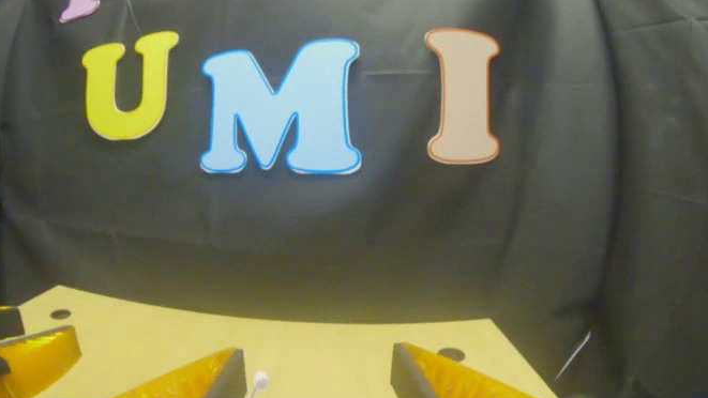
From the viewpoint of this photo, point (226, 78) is 679 millimetres away.
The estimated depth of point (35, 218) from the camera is 675 millimetres.
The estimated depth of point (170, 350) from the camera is 510 millimetres.
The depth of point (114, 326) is 547 millimetres.
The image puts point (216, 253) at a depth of 728 millimetres.
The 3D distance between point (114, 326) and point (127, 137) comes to 517 millimetres.
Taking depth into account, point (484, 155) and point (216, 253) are 620 millimetres apart.
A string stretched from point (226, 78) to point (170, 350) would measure 646 millimetres.
